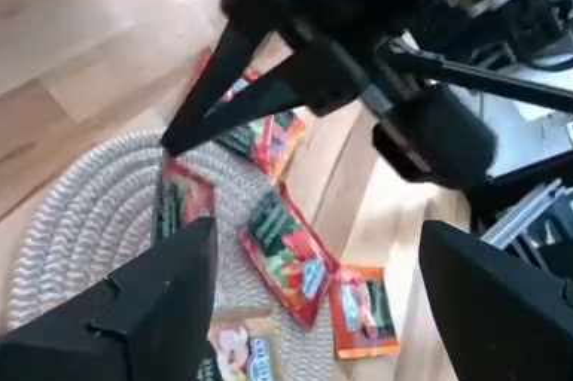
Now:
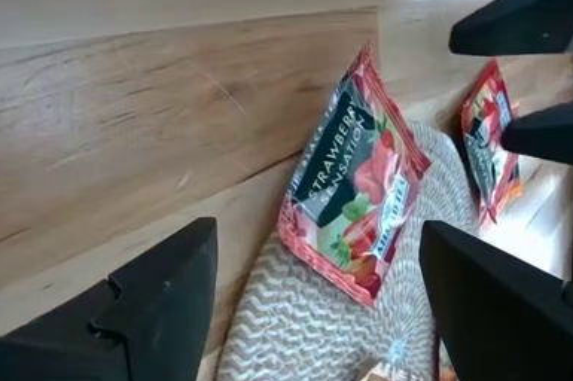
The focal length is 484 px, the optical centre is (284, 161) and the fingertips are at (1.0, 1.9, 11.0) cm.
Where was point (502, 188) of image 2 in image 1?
[278, 137]
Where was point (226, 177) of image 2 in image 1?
out of view
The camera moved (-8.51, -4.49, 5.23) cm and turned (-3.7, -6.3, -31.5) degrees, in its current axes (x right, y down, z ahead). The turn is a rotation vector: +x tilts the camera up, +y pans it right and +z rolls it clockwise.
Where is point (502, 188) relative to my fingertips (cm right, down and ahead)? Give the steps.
Match in image 1: (278, 137)
Lens distortion: small
With the camera's turn undone = (278, 137) rotated by (3.7, 6.3, 31.5) degrees = (351, 122)
Shift in x = 351 − 502 = -151 px
Pixels from centre = 351 − 284 = 67 px
Depth = (focal length × move right − pixels from centre × move ahead) ÷ shift = (484 × (-8.51) − 67 × 5.23) ÷ (-151) = (-4118.84 − 350.41) ÷ (-151) = -4469.25 ÷ (-151) = 29.6 cm
Right of the camera = (x − centre x) × depth ÷ focal length = (502 − 284) × 29.6 ÷ 484 = 13.3 cm
Down from the camera = (y − centre y) × depth ÷ focal length = (188 − 161) × 29.6 ÷ 484 = 1.7 cm
From the fingertips = (right, down, depth) − fingertips = (13.3, 1.7, 29.6) − (1.0, 1.9, 11.0) = (12.3, -0.2, 18.6) cm
Is that point where the fingertips would close? no
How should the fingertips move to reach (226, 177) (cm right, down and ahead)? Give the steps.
Match in image 1: out of view, so can't triangulate
Depth by eye ≈ 13.3 cm
Right of the camera = (x − centre x) × depth ÷ focal length = (226 − 284) × 13.3 ÷ 484 = -1.6 cm
Down from the camera = (y − centre y) × depth ÷ focal length = (177 − 161) × 13.3 ÷ 484 = 0.4 cm
From the fingertips = (right, down, depth) − fingertips = (-1.6, 0.4, 13.3) − (1.0, 1.9, 11.0) = (-2.6, -1.5, 2.3) cm
Is that point where the fingertips would close? no
